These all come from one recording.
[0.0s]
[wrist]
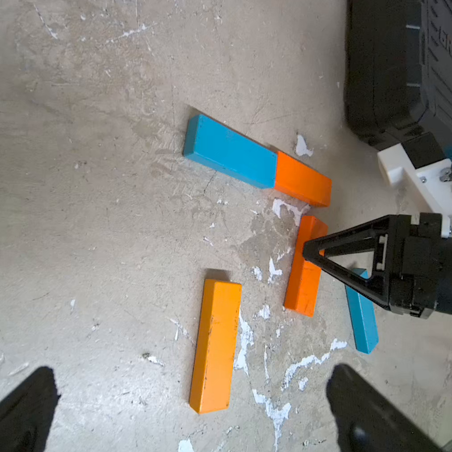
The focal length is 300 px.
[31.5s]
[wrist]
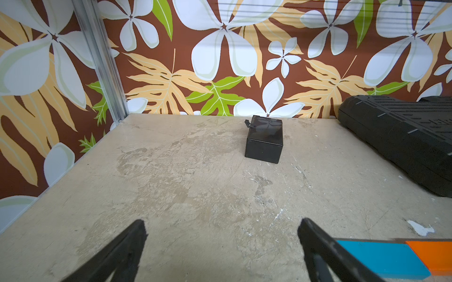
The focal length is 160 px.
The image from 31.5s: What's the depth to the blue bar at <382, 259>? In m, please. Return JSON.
{"result_m": 0.178}
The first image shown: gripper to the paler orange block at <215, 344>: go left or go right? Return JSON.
{"result": "right"}
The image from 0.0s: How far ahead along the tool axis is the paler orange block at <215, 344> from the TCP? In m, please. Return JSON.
{"result_m": 0.095}
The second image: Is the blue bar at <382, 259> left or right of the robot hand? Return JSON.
{"result": "right"}
